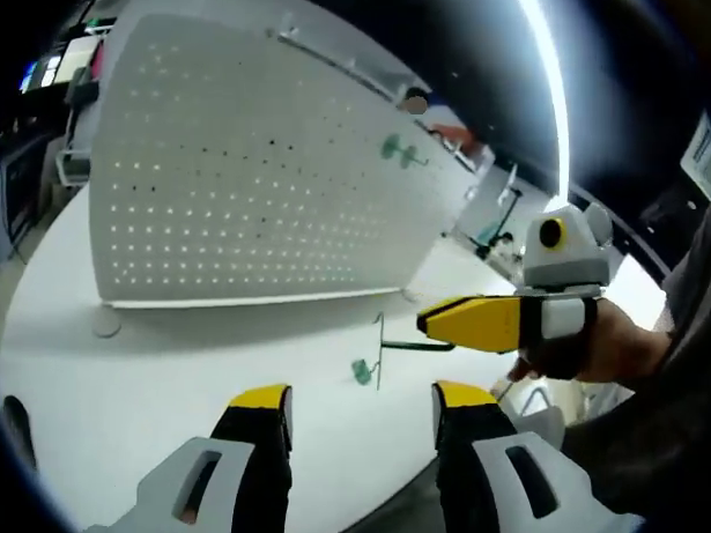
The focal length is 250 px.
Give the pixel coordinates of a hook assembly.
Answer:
(412, 345)

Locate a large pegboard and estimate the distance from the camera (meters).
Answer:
(241, 184), 0.262 meters

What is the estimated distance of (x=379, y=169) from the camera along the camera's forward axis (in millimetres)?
373

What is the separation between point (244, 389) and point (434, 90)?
409.2cm

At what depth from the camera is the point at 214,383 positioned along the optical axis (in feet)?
0.785

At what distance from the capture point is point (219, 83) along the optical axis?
16.9 centimetres

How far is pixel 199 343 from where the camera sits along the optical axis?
0.894 ft

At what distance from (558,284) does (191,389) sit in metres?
0.380

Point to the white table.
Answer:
(125, 380)

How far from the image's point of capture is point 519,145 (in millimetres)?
3100

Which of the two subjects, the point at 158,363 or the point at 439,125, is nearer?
the point at 158,363

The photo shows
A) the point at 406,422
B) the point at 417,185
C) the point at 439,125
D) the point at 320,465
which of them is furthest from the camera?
the point at 439,125

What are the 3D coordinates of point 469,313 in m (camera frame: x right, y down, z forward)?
(0.050, 0.021, 0.098)

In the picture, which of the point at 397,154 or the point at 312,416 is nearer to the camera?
the point at 312,416

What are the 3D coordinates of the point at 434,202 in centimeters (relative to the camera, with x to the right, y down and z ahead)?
(17.8, -14.5, 52.5)

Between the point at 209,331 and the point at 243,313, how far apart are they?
70 millimetres

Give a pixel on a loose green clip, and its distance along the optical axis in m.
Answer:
[362, 371], 0.359 m

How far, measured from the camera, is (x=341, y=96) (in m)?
0.258

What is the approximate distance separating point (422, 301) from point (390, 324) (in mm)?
213

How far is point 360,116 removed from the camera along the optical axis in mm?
292

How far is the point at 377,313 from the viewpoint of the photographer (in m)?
0.538
